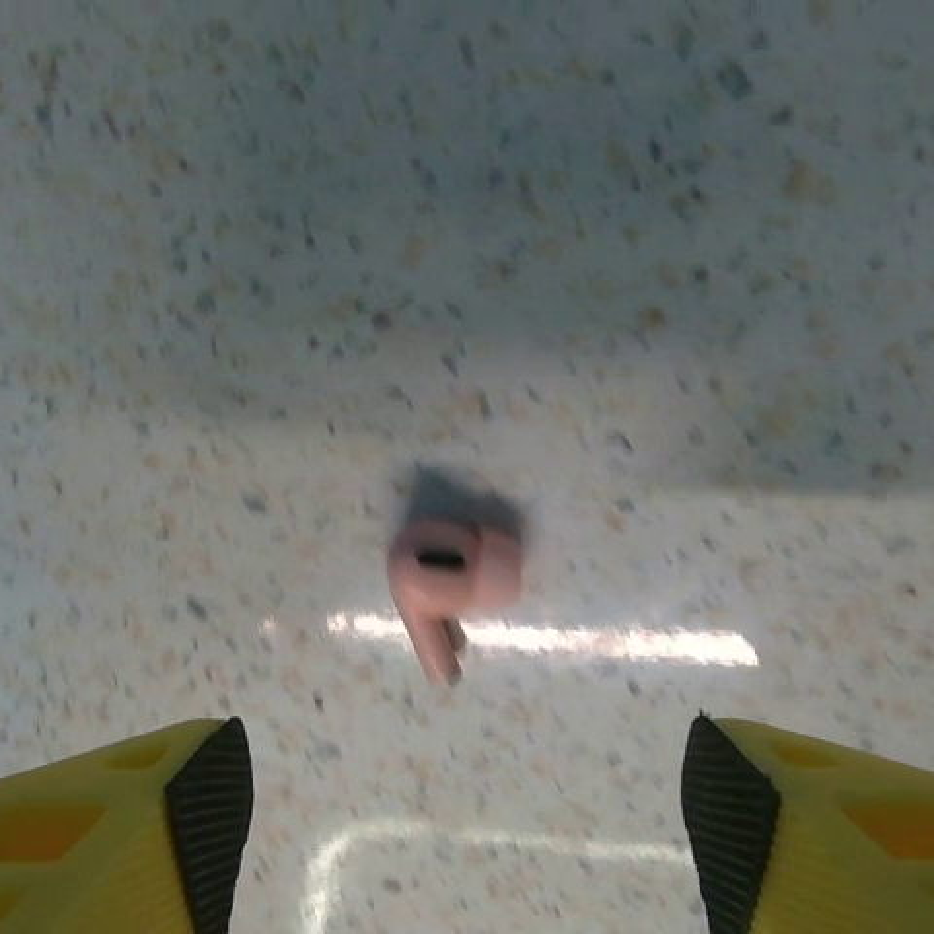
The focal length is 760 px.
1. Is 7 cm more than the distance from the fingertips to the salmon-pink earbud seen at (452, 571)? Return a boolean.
true
